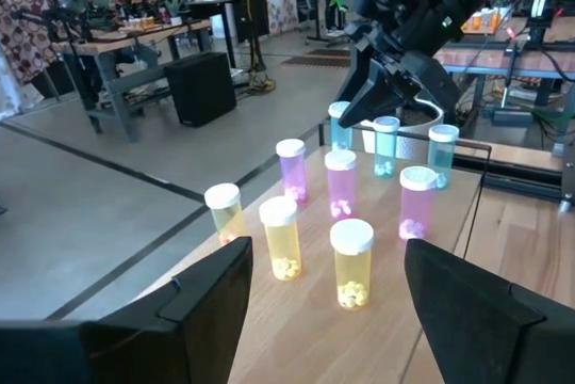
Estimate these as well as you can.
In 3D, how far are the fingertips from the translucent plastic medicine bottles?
I'd put it at 11.2 cm.
